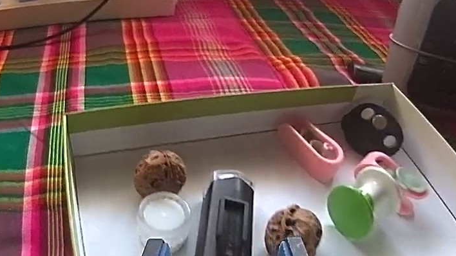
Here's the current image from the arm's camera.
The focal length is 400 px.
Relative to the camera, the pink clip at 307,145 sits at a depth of 24.8 cm.
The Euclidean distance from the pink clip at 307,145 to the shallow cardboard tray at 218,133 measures 5.9 cm.
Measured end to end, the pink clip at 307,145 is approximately 4.4 cm.
